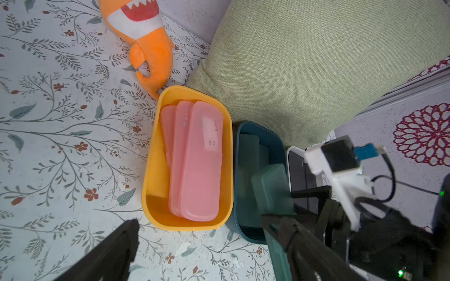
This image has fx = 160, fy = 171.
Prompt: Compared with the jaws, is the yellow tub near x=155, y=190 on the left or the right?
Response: Left.

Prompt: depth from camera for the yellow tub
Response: Around 28.8 cm.

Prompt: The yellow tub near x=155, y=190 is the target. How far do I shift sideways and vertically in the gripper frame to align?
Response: 10.7 cm to the left / 12.1 cm down.

